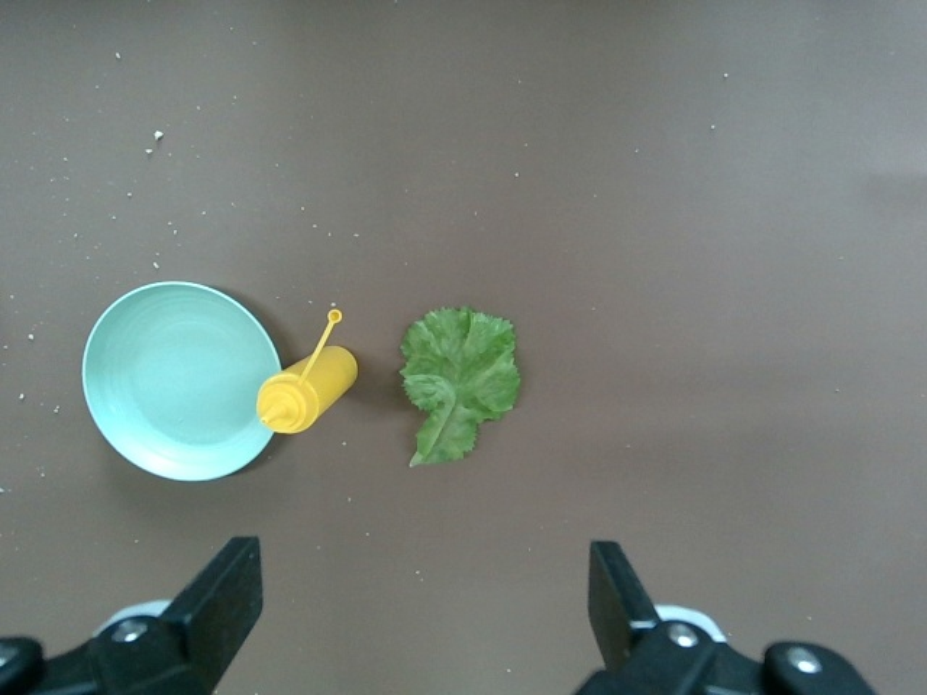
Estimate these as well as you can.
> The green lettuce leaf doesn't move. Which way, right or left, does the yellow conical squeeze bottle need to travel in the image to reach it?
right
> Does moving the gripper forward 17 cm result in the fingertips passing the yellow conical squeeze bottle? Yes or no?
No
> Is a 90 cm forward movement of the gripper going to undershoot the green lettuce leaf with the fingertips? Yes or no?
No
